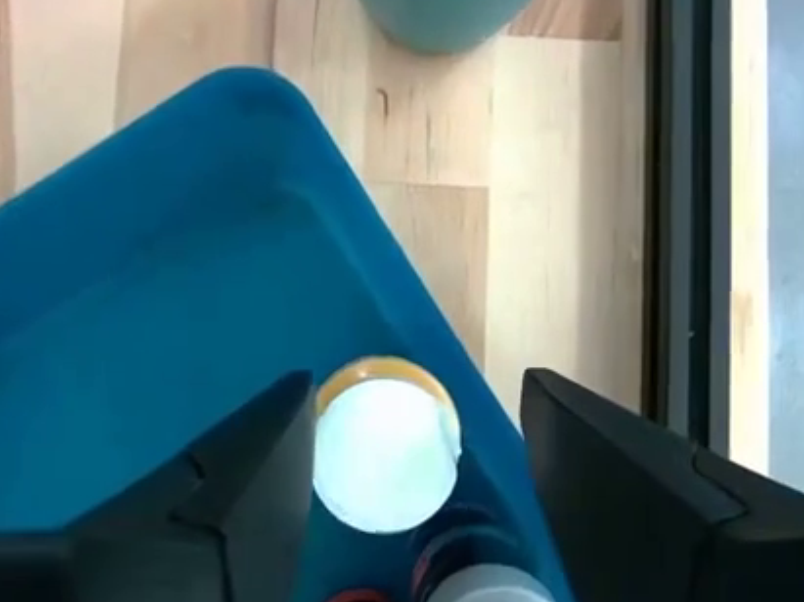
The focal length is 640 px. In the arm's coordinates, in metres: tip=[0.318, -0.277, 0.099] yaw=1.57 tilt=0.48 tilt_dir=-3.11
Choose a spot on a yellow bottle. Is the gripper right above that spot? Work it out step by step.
Yellow bottle: at (388, 452)
Spot straight below the gripper: (432, 401)
Error right in the picture ≈ -0.008 m
Error up in the picture ≈ -0.009 m
Picture right, in the arm's axes = (cos(yaw), sin(yaw)) = (cos(1.57), sin(1.57)) = (0.001, 1.000)
Picture up, in the arm's axes = (-sin(yaw), cos(yaw)) = (-1.000, 0.001)
Move = error right × picture right + error up × picture up = -0.008 × (0.001, 1.000) + (-0.009) × (-1.000, 0.001) = (0.009, -0.008) m
Goal = tip + move = (0.318, -0.277) + (0.009, -0.008) = (0.327, -0.285) m
Length of the move = √(0.009² + (-0.008)²) = 0.012 m
Lined up (within 0.02 m)? 0.012 < 0.02, so yes
